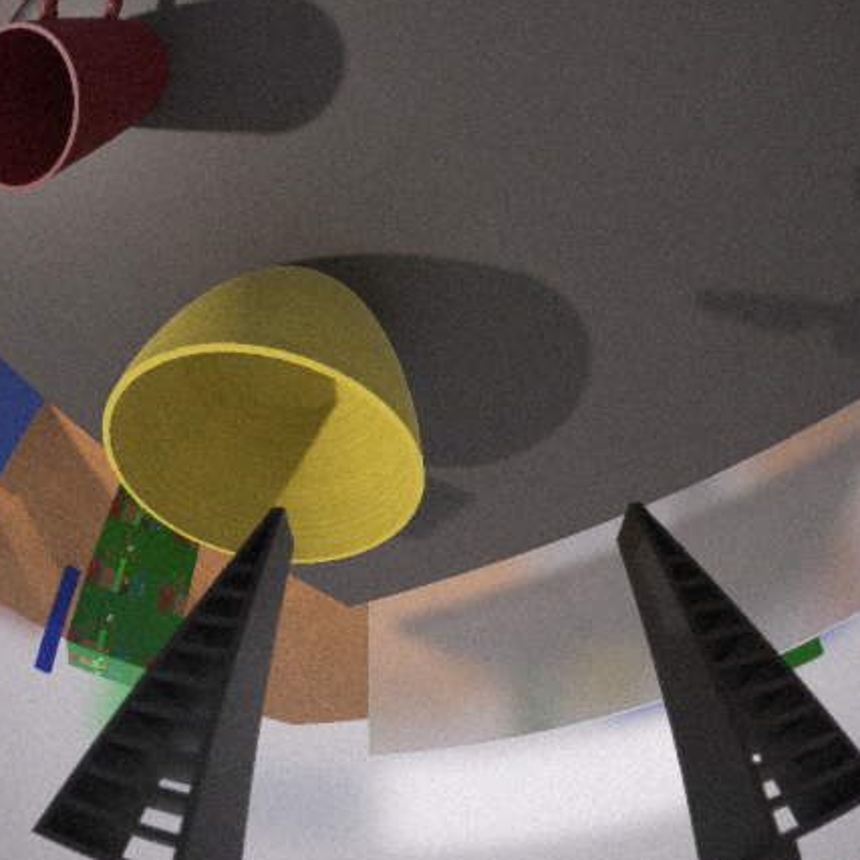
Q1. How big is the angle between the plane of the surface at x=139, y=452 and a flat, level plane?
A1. around 85 degrees

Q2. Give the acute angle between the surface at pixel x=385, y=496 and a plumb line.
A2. around 5 degrees

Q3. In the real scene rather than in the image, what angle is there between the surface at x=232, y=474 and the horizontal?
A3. around 78 degrees

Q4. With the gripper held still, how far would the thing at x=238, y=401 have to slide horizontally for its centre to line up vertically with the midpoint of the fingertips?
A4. around 16 centimetres

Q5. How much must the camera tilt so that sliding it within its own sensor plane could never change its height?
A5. around 46 degrees

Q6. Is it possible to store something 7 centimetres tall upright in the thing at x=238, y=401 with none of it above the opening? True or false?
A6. true

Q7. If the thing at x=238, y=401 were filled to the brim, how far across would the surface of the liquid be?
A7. around 20 centimetres

